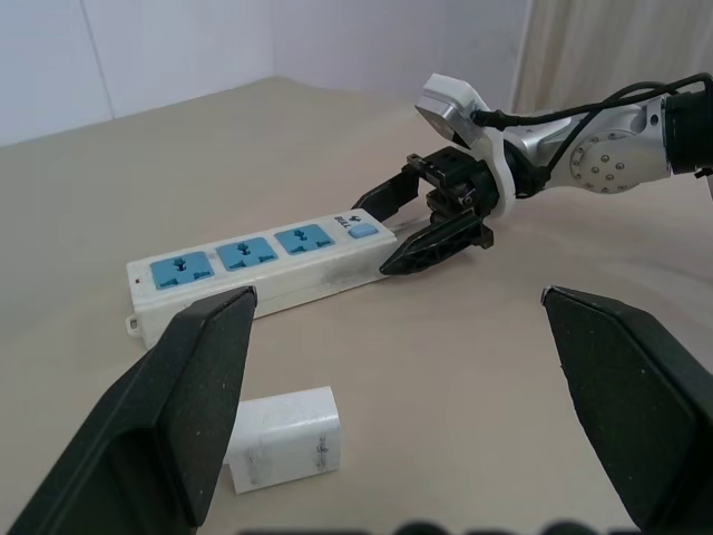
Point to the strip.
(260, 262)

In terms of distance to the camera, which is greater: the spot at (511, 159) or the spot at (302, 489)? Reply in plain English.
The spot at (511, 159), by depth.

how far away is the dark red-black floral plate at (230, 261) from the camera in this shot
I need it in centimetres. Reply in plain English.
This photo doesn't show any dark red-black floral plate.

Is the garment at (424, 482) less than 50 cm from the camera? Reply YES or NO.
I can't tell, because I don't see any garment.

